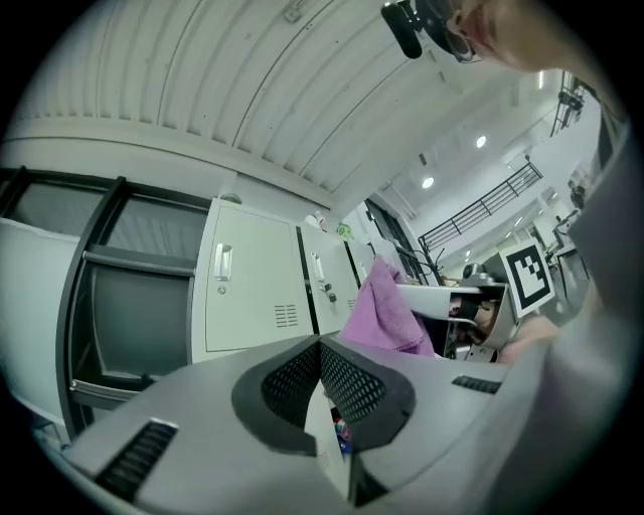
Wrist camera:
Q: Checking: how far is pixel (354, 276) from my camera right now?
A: It's 702 millimetres away.
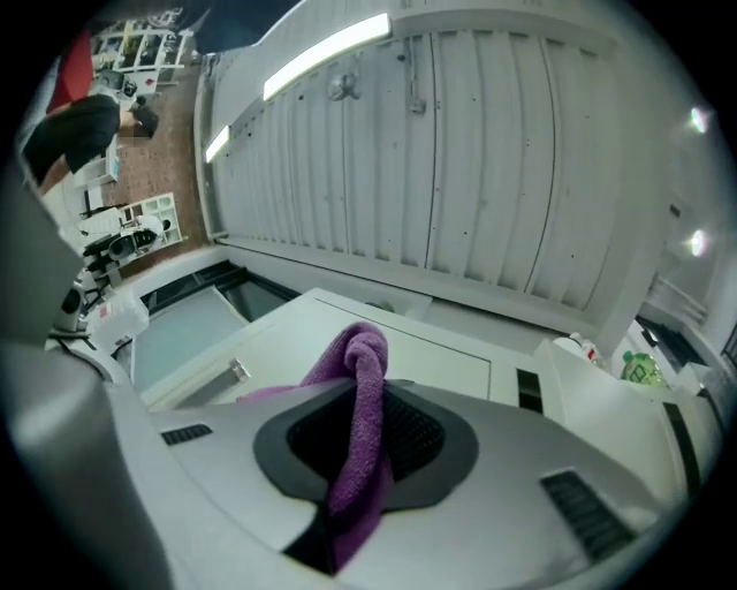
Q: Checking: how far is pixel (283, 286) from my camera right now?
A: It's 1915 millimetres away.
